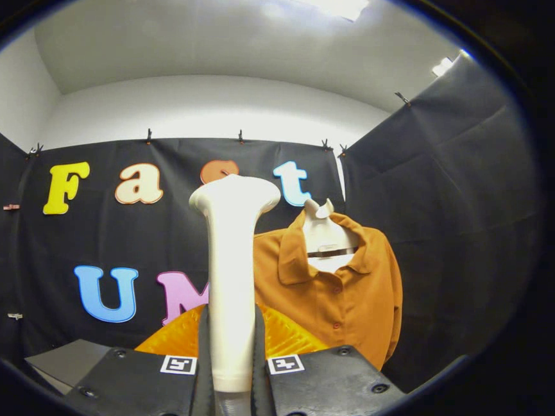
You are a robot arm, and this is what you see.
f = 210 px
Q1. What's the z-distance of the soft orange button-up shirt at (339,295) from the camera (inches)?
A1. 15.5 in

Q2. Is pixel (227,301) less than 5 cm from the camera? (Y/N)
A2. N

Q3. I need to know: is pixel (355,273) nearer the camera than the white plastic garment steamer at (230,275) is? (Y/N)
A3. N

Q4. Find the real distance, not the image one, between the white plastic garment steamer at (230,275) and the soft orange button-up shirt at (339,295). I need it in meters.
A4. 0.360 m

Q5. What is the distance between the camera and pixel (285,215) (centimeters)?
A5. 107.6 cm

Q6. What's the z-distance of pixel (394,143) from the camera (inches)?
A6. 36.3 in

